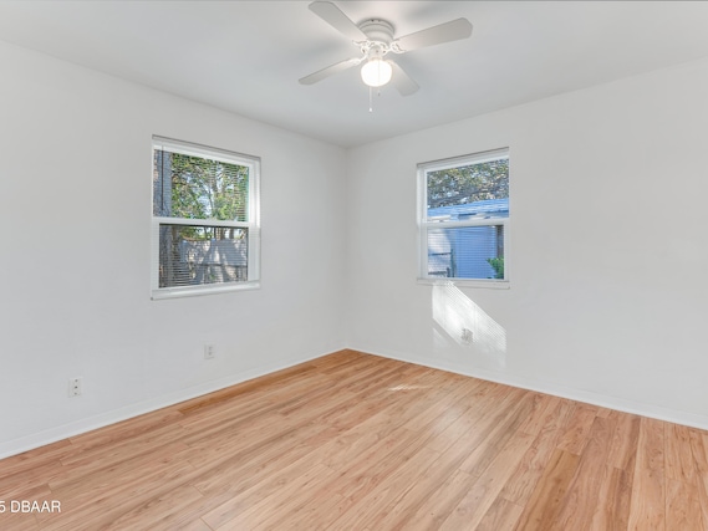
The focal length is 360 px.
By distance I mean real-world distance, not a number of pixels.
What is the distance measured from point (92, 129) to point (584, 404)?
4.14 meters

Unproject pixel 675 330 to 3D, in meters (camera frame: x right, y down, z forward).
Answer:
(2.25, 0.45, 2.49)

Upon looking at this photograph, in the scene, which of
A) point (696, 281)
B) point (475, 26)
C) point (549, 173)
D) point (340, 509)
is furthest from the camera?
point (549, 173)

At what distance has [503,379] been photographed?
10.7ft

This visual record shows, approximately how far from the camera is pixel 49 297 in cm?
234

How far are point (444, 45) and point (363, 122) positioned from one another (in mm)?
1397

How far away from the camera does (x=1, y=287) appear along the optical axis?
7.14ft

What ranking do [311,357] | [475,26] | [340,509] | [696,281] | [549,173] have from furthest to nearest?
[311,357], [549,173], [696,281], [475,26], [340,509]

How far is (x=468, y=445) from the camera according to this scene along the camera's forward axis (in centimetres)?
221

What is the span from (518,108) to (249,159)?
248cm

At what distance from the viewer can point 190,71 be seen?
2.53 m

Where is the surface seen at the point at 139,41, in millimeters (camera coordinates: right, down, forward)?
(-1293, -1353, 2186)

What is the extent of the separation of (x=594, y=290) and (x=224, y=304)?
3.10 meters

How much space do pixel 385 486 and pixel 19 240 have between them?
2.59 m

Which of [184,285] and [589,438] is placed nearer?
[589,438]

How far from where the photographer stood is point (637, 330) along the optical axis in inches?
103

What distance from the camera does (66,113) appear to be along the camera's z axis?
2405 mm

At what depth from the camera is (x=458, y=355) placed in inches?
140

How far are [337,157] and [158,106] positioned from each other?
2029 mm

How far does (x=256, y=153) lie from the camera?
3496mm

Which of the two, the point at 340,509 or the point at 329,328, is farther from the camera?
the point at 329,328

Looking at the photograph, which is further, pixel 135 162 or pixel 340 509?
pixel 135 162

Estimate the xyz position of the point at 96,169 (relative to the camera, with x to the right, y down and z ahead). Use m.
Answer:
(-1.80, -0.67, 2.53)
